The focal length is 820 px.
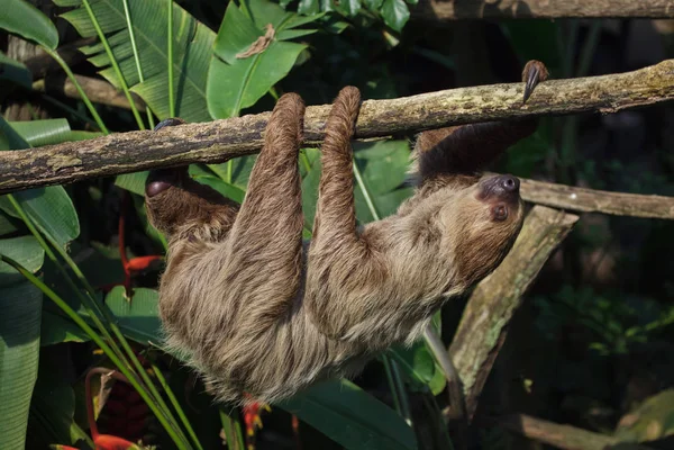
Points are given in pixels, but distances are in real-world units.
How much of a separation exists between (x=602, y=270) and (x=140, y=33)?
549cm

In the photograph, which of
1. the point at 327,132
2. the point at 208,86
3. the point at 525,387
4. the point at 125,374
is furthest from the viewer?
the point at 525,387

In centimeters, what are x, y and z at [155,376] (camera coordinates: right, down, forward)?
(-110, 92, 498)

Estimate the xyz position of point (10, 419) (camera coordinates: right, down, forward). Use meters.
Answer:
(-1.63, 0.97, 4.09)

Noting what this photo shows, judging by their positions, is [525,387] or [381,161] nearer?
[381,161]

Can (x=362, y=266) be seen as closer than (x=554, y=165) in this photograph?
Yes

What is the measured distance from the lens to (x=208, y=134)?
10.5 ft

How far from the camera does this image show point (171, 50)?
4918 millimetres

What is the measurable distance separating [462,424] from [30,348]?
111 inches

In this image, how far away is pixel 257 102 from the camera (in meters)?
5.57

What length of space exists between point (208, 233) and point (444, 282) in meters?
1.20

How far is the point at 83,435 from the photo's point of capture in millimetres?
4516

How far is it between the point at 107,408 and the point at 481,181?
2.51m

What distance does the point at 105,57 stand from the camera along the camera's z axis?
5.20 meters

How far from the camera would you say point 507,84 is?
316 centimetres

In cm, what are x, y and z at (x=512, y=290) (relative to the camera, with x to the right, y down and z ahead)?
(117, 44, 547)

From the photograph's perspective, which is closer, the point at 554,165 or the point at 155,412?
the point at 155,412

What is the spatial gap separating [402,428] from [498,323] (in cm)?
113

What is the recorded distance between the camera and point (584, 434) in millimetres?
6043

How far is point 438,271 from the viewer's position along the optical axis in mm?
3811

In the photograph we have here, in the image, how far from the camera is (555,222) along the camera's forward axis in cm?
535

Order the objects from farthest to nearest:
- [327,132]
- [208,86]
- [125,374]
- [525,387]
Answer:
[525,387]
[208,86]
[125,374]
[327,132]

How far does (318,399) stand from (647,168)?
674 centimetres
